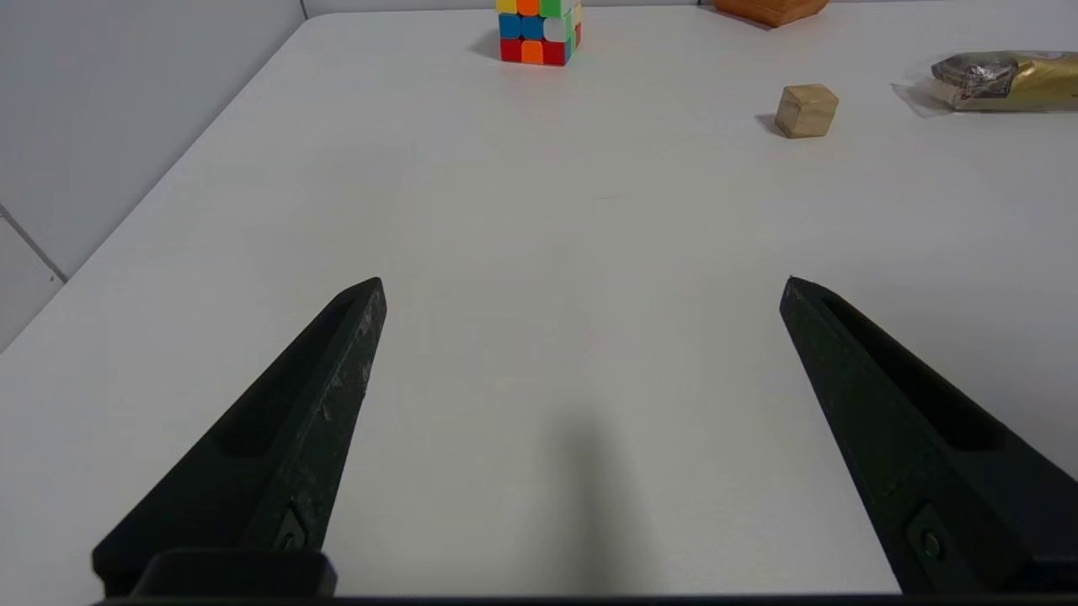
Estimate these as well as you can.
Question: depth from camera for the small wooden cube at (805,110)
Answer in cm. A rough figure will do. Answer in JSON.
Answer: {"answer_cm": 36}

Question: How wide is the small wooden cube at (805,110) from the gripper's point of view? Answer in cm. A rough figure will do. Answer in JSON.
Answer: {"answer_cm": 4}

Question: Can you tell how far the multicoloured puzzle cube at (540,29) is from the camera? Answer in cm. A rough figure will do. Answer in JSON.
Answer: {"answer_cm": 45}

